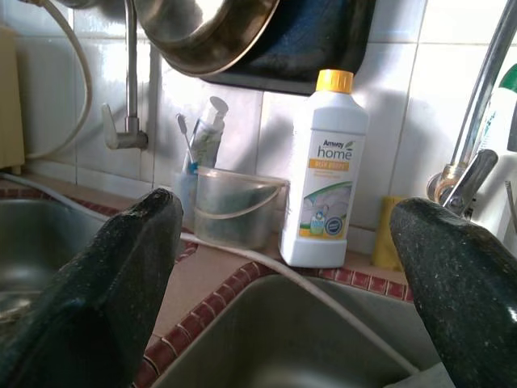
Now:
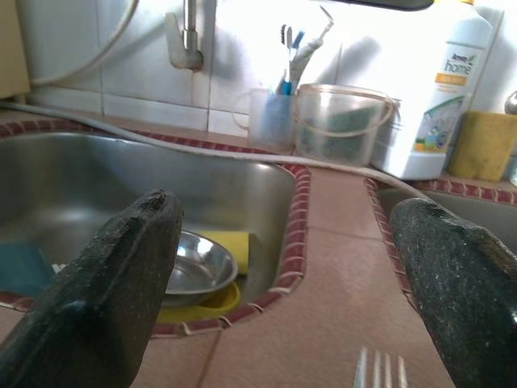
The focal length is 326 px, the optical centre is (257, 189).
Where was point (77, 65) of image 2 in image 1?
[59, 144]
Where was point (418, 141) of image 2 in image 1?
[302, 226]
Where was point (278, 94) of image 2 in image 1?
[187, 174]
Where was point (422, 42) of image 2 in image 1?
[299, 128]
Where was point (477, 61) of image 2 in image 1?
[358, 146]
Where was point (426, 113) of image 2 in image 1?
[305, 198]
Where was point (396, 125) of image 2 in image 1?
[287, 209]
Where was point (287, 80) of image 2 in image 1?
[192, 162]
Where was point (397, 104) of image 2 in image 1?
[288, 189]
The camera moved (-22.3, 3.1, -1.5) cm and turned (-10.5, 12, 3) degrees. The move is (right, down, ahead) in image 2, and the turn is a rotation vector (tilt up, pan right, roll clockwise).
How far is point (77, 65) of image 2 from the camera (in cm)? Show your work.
Match in image 1: (59, 144)
Lens distortion: small
Without the rotation = (59, 144) rotated by (10.5, -12, -3) degrees = (-67, 82)
Parallax in x = -67 - 77 = -144 px
Pixels from centre = -67 - 257 = -324 px
Depth = (focal length * move right - pixels from centre * move ahead) / parallax = (326 * (-22.3) - (-324) * (-1.5)) / (-144) = (-7269.8 - 486) / (-144) = -7755.8 / (-144) = 53.9 cm
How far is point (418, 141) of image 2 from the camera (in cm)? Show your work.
Match in image 1: (302, 226)
Lens distortion: small
Without the rotation = (302, 226) rotated by (10.5, -12, -3) degrees = (233, 165)
Parallax in x = 233 - 418 = -185 px
Pixels from centre = 233 - 257 = -24 px
Depth = (focal length * move right - pixels from centre * move ahead) / parallax = (326 * (-22.3) - (-24) * (-1.5)) / (-185) = (-7269.8 - 36) / (-185) = -7305.8 / (-185) = 39.5 cm
